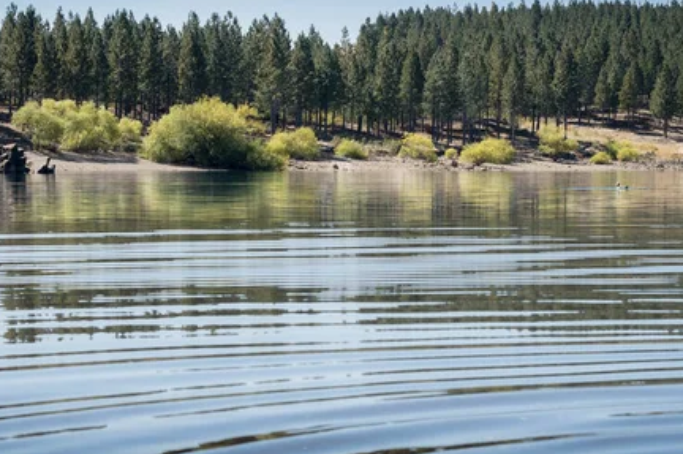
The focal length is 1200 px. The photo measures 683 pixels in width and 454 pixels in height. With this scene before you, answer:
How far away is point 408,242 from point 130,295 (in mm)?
12415

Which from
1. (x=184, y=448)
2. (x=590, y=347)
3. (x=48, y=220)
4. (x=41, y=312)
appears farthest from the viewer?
(x=48, y=220)

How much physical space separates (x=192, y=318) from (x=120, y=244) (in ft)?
44.6

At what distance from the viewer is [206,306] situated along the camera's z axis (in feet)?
55.8

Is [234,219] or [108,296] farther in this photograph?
[234,219]

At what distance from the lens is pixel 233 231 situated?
1306 inches

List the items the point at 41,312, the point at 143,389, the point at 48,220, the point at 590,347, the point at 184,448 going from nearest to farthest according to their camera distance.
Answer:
the point at 184,448, the point at 143,389, the point at 590,347, the point at 41,312, the point at 48,220

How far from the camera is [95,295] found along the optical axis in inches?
727

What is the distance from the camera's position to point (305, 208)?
156 feet

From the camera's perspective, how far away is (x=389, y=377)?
11540mm

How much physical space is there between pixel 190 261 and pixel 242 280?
389cm

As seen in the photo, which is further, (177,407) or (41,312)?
(41,312)

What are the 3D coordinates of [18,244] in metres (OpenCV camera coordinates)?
(-7.85, 0.42, 28.82)

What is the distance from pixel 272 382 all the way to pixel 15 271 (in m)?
12.2

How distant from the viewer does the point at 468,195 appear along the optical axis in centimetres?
6152

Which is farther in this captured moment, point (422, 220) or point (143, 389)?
point (422, 220)

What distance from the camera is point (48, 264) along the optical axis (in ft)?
77.1

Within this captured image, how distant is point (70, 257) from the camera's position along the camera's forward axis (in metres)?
25.3

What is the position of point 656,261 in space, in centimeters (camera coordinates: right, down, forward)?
(643, 71, 2475)

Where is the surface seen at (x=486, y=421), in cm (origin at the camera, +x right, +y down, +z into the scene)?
(116, 156, 968)

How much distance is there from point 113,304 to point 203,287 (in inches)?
97.0

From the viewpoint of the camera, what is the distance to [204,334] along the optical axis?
46.8 feet

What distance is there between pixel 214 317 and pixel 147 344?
2389mm
